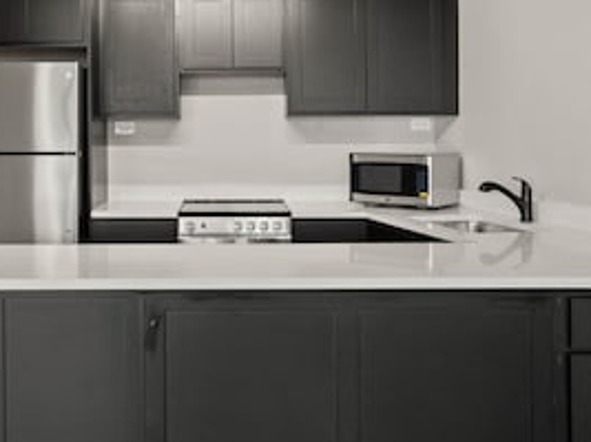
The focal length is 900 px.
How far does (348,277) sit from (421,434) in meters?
0.52

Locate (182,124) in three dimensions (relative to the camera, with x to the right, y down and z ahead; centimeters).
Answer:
(-71, -60, 553)

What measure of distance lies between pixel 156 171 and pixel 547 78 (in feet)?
7.96

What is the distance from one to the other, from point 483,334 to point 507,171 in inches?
85.6

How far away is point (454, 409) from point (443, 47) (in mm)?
2946

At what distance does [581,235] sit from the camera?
3.82 meters

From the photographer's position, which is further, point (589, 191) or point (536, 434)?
point (589, 191)

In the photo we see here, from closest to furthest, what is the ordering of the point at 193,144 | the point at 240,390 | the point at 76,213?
the point at 240,390
the point at 76,213
the point at 193,144

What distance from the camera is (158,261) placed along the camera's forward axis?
2955mm

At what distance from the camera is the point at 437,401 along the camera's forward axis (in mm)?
2753

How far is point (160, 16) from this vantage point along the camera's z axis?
5.08 m

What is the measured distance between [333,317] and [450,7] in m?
3.01

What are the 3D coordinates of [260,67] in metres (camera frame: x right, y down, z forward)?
(-0.21, -0.90, 5.19)

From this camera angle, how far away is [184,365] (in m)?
2.69

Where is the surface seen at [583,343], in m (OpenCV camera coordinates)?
(0.85, 0.36, 2.76)

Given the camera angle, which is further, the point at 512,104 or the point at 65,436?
the point at 512,104

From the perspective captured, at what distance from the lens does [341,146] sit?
18.5ft

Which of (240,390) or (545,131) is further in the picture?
(545,131)

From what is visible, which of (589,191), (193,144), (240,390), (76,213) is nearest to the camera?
(240,390)

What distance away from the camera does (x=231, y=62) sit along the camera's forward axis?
5176 mm

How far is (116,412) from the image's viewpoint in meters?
2.80

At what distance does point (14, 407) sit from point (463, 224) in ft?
8.17

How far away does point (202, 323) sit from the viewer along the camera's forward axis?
2.68 metres
